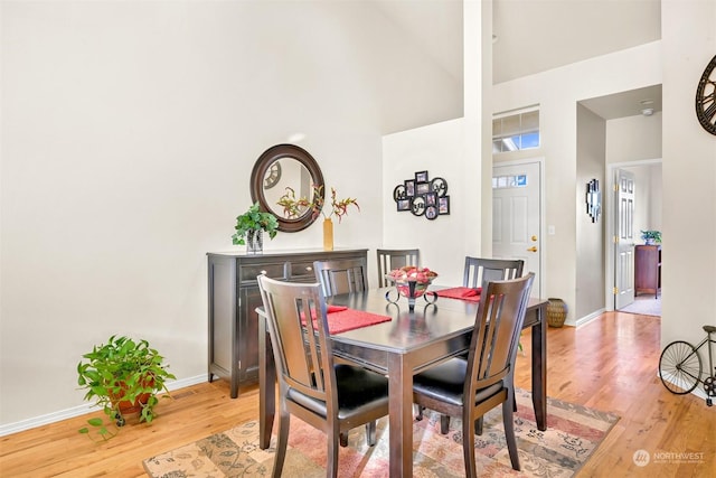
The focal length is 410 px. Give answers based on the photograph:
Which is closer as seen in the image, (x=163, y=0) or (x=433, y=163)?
(x=163, y=0)

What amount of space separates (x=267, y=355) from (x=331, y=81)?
118 inches

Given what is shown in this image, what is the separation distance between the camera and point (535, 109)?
5.06 metres

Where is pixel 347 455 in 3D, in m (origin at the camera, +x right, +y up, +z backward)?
(-0.05, -1.11, -2.08)

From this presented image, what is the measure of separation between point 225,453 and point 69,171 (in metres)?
1.96

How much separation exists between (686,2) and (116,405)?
15.1 ft

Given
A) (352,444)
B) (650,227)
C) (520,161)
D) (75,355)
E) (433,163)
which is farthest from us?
(650,227)

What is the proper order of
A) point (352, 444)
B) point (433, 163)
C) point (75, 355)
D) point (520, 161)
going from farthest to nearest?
point (520, 161)
point (433, 163)
point (75, 355)
point (352, 444)

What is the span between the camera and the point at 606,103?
15.6ft

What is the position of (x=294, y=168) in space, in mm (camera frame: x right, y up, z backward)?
(-586, 653, -3771)

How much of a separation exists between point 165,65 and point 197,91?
272mm

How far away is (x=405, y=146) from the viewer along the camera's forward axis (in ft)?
14.7

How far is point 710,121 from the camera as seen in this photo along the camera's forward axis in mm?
2707

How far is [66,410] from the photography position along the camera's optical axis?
2.56 metres

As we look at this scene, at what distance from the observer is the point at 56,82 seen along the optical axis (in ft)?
8.24

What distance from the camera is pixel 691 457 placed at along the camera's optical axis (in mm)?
2055

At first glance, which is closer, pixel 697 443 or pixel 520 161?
pixel 697 443

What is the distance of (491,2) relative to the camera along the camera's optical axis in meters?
3.99

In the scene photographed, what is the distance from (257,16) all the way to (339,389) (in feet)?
10.5

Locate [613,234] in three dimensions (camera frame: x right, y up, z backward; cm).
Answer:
(347, 6, -552)

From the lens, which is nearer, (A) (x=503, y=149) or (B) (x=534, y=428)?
(B) (x=534, y=428)

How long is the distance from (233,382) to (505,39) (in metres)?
4.54

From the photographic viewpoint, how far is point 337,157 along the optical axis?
4191 millimetres
